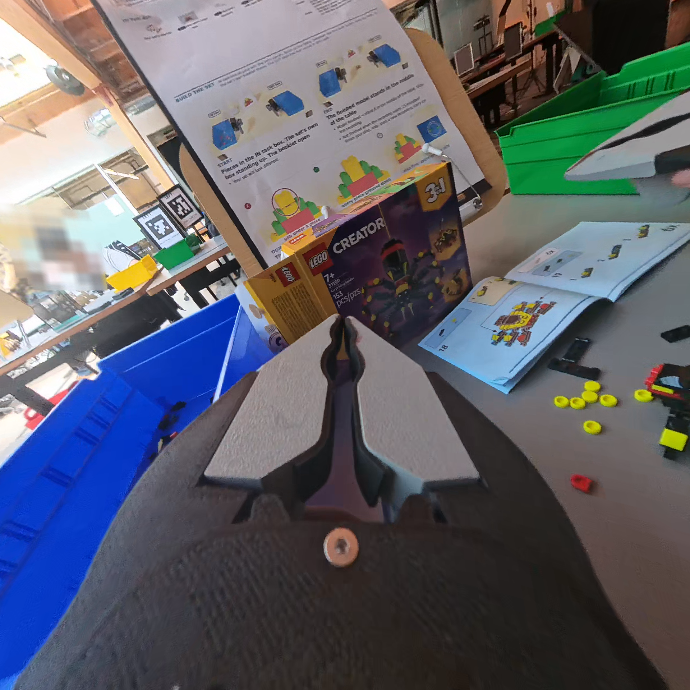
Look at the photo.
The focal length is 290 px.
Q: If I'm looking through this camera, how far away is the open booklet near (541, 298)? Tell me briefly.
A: Roughly 25.0cm.
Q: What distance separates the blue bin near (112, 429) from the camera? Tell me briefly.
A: Depth: 32.7cm.
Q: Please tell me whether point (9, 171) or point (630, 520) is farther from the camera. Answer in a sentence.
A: I'd go with point (9, 171).
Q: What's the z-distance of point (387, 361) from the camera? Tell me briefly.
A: Roughly 10.0cm.
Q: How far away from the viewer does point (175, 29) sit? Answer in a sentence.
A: The depth is 31.7cm.
